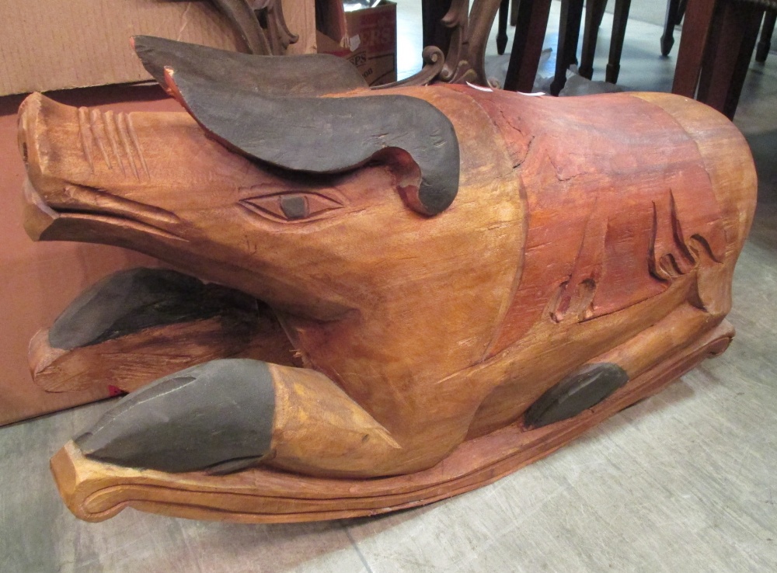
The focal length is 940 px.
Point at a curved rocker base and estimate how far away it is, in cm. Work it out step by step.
Location: (345, 493)
Edge pixels: (79, 516), (727, 344)
Size in pixels = sqrt((727 - 79)**2 + (516 - 344)**2) = 670 px
Physical size ~ 74.8 cm
Depth = focal length * physical size / size in pixels = 940 * 74.8 / 670 = 104.9 cm
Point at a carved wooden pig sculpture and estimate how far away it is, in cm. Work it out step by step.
Location: (389, 277)
Edge pixels: (68, 315), (743, 239)
Size in pixels = sqrt((743 - 68)**2 + (315 - 239)**2) = 679 px
Physical size ~ 71.1 cm
Depth = focal length * physical size / size in pixels = 940 * 71.1 / 679 = 98.4 cm
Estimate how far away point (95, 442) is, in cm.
87.4
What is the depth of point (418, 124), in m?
0.921
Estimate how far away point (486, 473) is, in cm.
117.6
